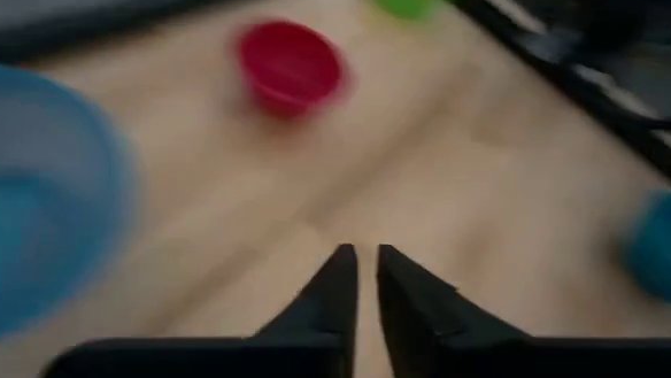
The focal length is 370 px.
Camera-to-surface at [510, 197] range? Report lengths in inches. 17.5 in
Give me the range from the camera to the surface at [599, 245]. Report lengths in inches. 17.9 in
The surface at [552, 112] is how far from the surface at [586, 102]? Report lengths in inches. 3.5 in
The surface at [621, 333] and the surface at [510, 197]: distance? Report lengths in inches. 7.2 in
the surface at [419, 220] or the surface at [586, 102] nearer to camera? The surface at [419, 220]
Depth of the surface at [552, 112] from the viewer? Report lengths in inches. 23.3 in
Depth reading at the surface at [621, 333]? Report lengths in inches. 15.3 in
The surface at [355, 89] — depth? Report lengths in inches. 17.8 in
